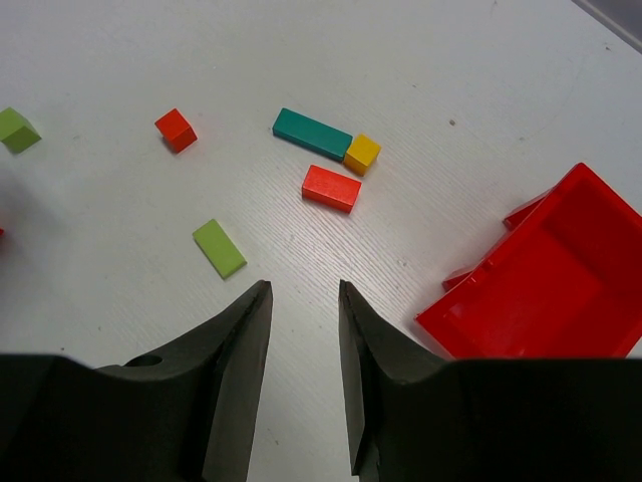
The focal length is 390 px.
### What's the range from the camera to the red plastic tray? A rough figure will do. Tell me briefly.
Roughly 37cm from the viewpoint.

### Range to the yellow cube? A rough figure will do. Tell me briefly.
It's 36cm away.

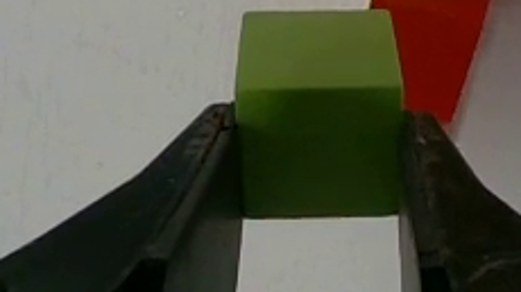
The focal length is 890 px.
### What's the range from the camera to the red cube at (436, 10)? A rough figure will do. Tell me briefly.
Roughly 19cm from the viewpoint.

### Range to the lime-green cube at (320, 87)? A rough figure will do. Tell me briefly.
It's 13cm away.

